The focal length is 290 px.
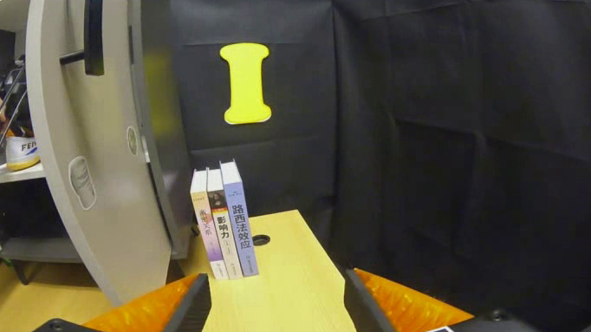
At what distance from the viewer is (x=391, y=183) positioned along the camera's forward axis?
0.870m

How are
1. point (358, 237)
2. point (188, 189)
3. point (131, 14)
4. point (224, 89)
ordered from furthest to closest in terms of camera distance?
point (358, 237) > point (224, 89) > point (188, 189) > point (131, 14)

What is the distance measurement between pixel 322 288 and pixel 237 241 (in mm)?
209

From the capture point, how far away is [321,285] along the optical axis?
52.7 centimetres

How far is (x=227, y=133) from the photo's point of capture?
0.882m

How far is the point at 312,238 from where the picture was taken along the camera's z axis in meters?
0.717

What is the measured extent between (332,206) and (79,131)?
1.054 metres

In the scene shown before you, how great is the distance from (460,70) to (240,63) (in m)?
0.661

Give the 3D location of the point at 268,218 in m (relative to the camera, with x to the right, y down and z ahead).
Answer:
(-0.083, 0.187, 0.842)

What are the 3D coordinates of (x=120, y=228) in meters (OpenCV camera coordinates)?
(-0.188, 0.080, 0.250)

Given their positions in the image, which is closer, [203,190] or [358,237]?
[203,190]

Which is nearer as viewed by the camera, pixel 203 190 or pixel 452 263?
pixel 203 190

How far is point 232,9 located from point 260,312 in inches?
37.49

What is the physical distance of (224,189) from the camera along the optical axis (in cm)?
48.9

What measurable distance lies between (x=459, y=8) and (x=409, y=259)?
2.882ft

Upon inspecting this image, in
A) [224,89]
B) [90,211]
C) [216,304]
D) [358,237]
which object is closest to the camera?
[90,211]

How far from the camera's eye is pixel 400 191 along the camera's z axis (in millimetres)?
844

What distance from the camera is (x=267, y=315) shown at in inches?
17.41

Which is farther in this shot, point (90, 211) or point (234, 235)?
point (234, 235)

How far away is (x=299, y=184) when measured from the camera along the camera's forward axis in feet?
3.472

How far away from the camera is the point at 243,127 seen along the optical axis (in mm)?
900

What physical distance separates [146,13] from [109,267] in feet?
1.406

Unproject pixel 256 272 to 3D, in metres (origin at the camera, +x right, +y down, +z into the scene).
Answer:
(-0.081, 0.270, 0.570)
